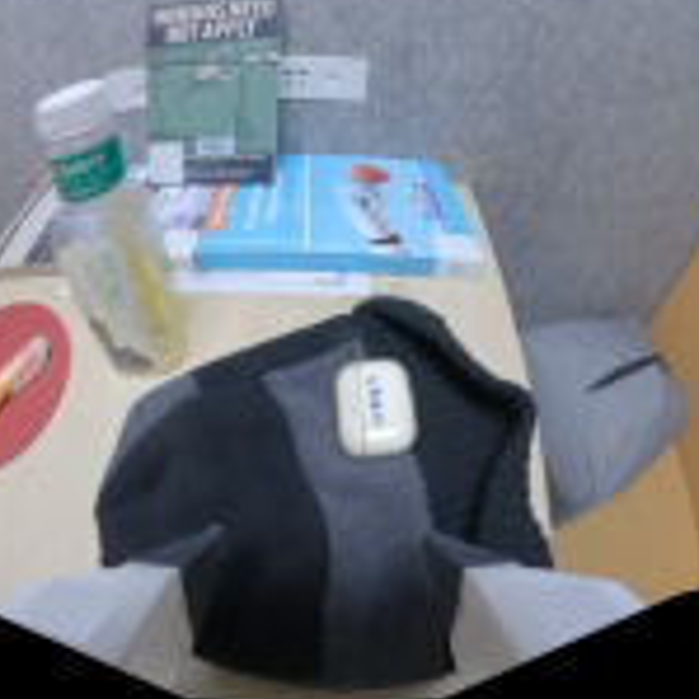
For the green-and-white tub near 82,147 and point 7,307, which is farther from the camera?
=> Point 7,307, by depth.
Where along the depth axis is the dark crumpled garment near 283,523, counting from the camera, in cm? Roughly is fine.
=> About 19 cm.
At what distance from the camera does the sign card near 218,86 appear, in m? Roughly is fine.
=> Its depth is about 0.33 m.
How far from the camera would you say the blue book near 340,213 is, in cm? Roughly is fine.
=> Approximately 37 cm.
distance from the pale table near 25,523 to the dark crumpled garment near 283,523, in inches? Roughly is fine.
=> The distance is about 7 in.
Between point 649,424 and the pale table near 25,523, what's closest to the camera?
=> The pale table near 25,523 is closer.
